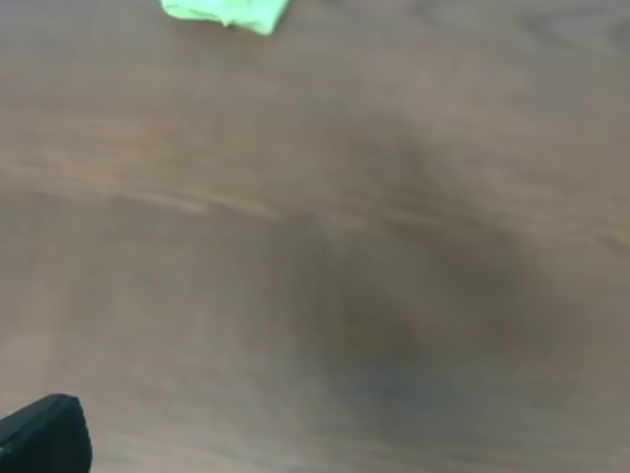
<question>If I'm looking through this camera, how far away is pixel (180, 67)?</question>
<answer>539 millimeters</answer>
<question>how about pixel (109, 45), is it farther than 300 millimeters from the camera</question>
<answer>Yes</answer>
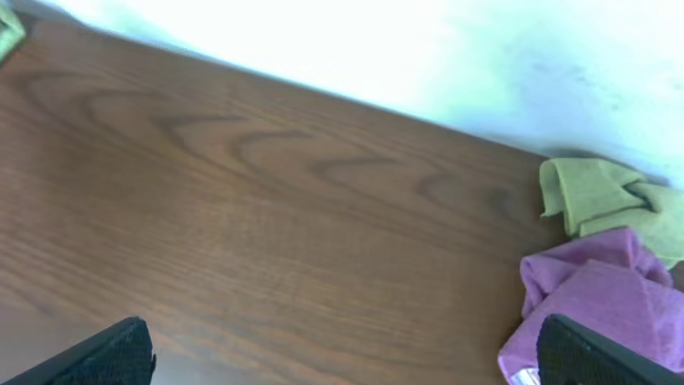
<question>If I'm looking through this camera, how far away is pixel (25, 51)?</question>
<answer>523 millimeters</answer>
<question>how about the purple cloth seen at (614, 326), is it farther than 220 millimeters from the camera</question>
<answer>Yes</answer>
